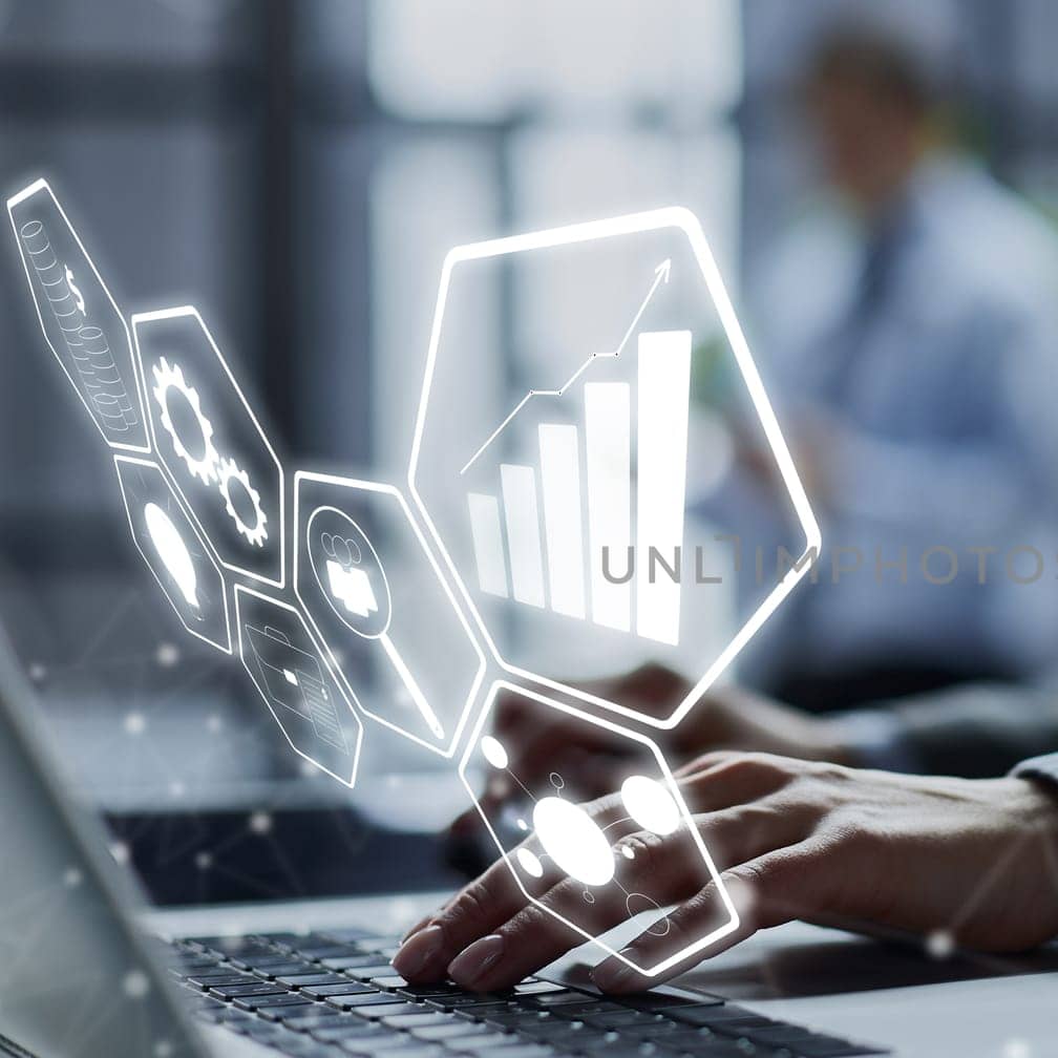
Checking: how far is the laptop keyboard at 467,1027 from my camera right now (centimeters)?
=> 59 cm
